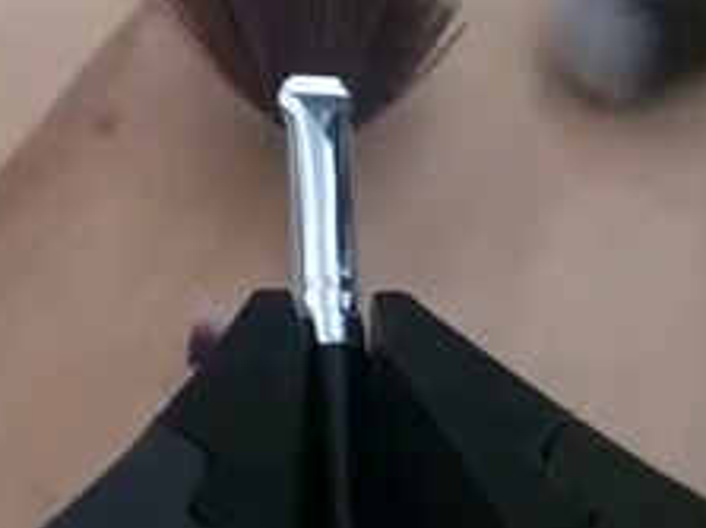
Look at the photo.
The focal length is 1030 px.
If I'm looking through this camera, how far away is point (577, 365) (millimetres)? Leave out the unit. 133
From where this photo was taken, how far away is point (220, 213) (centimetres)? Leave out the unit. 14.1
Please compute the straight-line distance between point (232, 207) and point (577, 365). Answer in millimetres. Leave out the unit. 50
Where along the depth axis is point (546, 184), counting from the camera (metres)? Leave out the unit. 0.150
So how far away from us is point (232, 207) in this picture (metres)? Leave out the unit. 0.142
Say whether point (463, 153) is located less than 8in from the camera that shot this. Yes.
